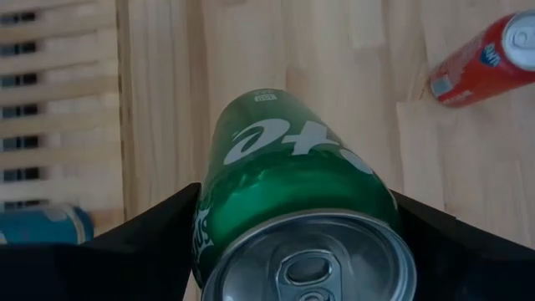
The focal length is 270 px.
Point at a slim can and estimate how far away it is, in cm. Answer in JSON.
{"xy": [489, 68], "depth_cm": 24.3}
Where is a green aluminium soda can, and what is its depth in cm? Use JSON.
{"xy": [298, 242], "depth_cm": 6.3}
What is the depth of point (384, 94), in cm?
35.6
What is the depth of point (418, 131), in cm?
34.9
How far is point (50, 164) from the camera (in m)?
0.217
